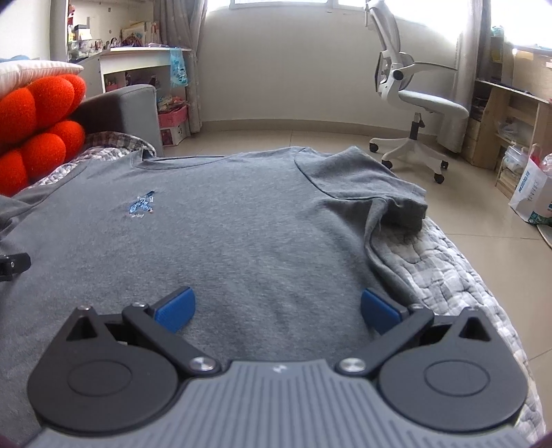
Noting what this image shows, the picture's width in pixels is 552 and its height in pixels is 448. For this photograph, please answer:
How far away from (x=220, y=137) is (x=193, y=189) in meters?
1.752

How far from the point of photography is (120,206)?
245mm

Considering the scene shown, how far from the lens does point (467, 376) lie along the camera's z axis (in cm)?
4.3

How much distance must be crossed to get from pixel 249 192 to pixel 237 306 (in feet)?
0.457

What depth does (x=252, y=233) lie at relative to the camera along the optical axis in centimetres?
20.4

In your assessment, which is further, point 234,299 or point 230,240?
point 230,240

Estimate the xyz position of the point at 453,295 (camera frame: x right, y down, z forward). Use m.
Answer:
(0.128, 0.049, 0.150)

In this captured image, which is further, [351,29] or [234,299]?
[351,29]

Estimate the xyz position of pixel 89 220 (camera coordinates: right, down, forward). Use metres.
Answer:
(-0.205, -0.009, 0.225)

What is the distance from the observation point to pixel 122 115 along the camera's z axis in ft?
1.707

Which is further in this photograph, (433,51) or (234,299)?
(433,51)

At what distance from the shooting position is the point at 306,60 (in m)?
1.654

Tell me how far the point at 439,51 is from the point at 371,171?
207.5 cm

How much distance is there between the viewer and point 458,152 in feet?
5.385

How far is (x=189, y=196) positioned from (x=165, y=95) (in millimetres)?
1835

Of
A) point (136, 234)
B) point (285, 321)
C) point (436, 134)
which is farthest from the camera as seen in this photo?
point (436, 134)

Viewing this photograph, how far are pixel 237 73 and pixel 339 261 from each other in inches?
79.95

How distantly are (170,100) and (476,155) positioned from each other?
241.6 cm

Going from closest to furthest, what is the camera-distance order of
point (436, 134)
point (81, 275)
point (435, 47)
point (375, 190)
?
point (81, 275), point (375, 190), point (435, 47), point (436, 134)

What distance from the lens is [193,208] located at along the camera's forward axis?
238mm

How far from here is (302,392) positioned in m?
0.048

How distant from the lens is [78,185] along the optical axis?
288mm

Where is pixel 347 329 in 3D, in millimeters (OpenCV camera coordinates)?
(40, 57, 133)
